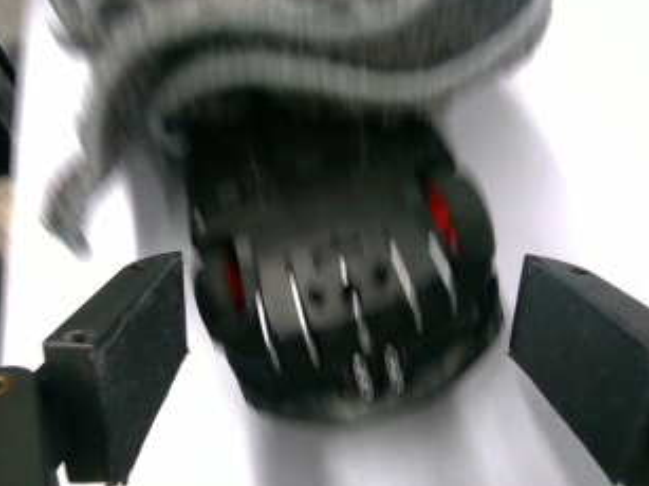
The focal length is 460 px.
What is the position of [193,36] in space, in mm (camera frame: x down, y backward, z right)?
(-46, -102, -30)

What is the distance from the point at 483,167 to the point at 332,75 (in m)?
0.072

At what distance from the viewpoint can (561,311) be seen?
7.8 cm

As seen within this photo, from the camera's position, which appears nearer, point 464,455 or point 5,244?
point 464,455

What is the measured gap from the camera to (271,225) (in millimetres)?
112

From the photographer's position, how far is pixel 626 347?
0.215ft

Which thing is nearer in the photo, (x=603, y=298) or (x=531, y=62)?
(x=603, y=298)

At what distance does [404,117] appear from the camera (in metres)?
0.123

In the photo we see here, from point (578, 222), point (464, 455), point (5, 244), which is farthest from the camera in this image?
point (5, 244)

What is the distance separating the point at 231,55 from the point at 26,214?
11.3 cm

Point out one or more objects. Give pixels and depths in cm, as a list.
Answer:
- car (341, 298): 8.9 cm

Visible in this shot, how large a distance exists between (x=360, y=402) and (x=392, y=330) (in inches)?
1.14

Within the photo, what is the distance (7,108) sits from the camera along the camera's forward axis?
109.8 cm

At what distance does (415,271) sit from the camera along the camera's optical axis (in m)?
0.097

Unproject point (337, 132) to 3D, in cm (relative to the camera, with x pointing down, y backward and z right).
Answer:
(-3.0, -12.3, 0.3)

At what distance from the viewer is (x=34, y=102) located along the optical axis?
191mm

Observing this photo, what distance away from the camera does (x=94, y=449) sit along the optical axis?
61mm
